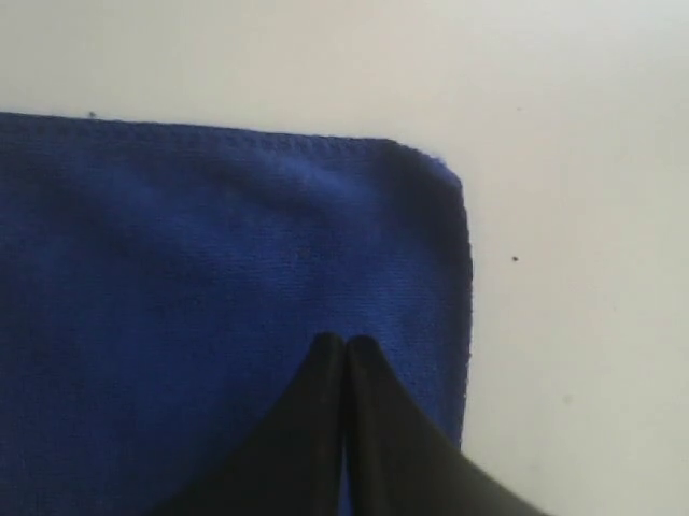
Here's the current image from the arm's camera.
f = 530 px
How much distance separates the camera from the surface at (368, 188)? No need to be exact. 16 centimeters
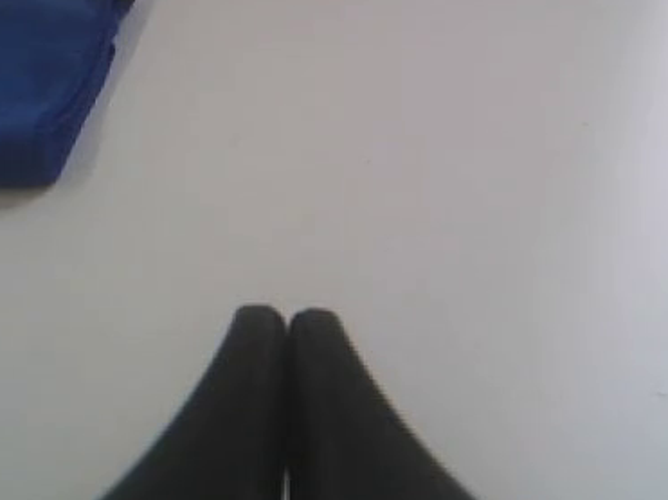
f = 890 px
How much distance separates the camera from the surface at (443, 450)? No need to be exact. 29 centimeters
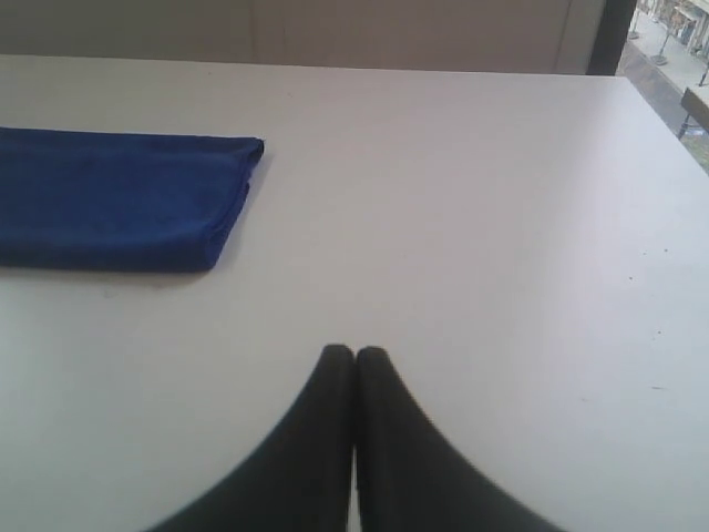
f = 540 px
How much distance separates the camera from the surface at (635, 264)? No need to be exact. 39 centimeters
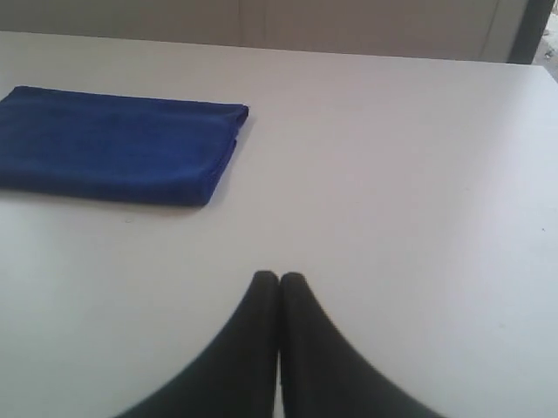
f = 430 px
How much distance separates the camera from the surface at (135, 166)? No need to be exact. 41 centimeters
